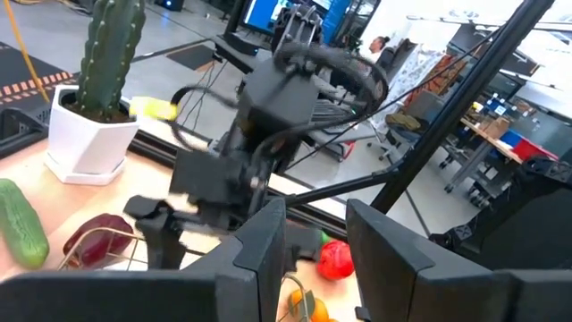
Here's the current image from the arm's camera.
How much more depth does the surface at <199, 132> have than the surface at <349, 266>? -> Approx. 6.8 ft
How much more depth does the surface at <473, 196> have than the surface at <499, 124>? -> Approx. 2.1 ft
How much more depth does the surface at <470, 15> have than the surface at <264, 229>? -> Approx. 13.1 ft
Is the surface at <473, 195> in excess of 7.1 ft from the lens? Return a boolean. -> True
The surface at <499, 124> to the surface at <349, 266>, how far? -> Approx. 14.3 ft
